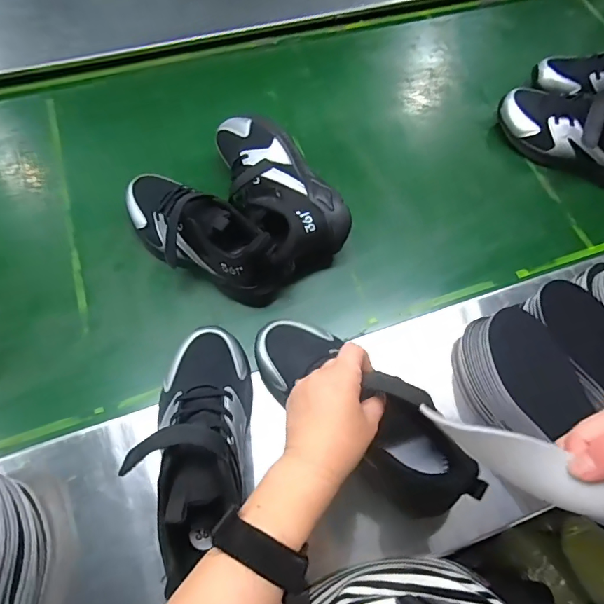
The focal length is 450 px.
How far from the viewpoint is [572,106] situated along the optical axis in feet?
2.03

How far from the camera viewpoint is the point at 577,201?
65.0 cm

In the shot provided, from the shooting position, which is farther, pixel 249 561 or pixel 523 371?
pixel 523 371

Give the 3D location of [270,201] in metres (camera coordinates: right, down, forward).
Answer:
(-0.037, -0.118, 0.524)

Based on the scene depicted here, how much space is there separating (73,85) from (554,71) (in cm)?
74.0

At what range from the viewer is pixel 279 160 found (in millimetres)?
550

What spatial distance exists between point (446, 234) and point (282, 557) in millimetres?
469

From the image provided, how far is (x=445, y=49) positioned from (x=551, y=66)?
17.4 cm

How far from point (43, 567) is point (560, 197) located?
0.77 meters

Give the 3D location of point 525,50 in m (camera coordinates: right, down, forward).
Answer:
(0.379, -0.428, 0.759)

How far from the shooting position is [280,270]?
0.52 meters

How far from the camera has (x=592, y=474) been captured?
0.849 ft

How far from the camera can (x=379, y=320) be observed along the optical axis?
1.820ft

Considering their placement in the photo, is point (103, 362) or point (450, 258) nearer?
point (103, 362)

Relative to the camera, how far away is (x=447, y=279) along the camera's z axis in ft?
1.92

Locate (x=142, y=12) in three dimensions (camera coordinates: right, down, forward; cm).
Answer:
(-28.5, -51.7, 79.7)

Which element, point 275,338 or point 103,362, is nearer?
point 275,338

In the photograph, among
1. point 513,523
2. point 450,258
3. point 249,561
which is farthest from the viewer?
point 450,258

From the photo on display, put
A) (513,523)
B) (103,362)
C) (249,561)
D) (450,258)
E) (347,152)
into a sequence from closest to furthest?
(249,561), (513,523), (103,362), (450,258), (347,152)

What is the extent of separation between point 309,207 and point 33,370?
381mm

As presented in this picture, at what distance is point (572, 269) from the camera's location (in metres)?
0.58

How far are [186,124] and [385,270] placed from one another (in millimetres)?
381

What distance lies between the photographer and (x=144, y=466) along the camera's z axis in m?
0.46
